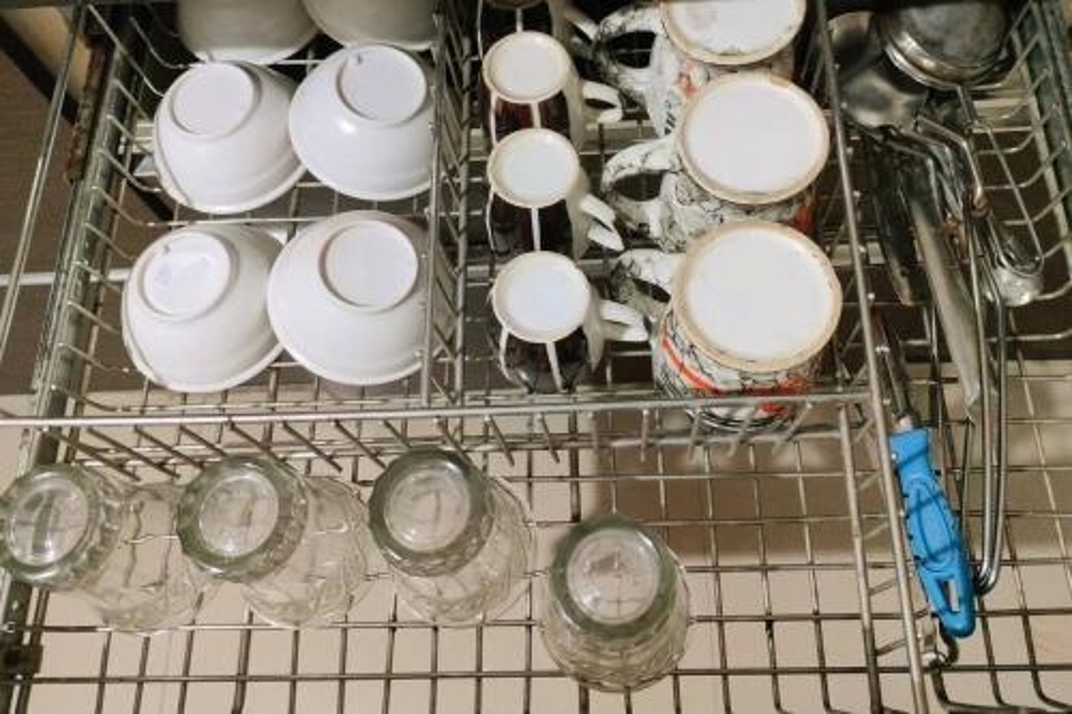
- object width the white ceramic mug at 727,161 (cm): 7.0
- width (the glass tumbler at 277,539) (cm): 6.8
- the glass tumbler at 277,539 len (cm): 10.3
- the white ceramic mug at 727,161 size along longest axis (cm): 11.8
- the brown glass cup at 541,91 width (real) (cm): 6.6
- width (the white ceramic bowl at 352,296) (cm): 9.8
